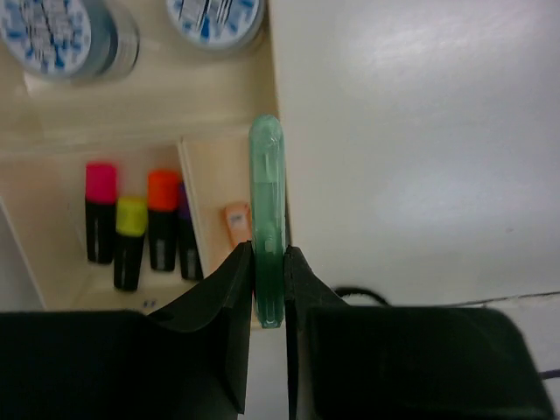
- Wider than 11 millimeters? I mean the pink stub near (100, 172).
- Yes
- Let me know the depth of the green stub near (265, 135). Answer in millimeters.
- 118 millimeters
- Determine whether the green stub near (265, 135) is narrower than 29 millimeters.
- Yes
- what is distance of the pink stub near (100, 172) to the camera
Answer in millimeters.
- 305 millimeters
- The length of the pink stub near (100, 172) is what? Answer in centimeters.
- 3.7 centimeters
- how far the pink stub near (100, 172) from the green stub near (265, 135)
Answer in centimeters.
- 24.5 centimeters
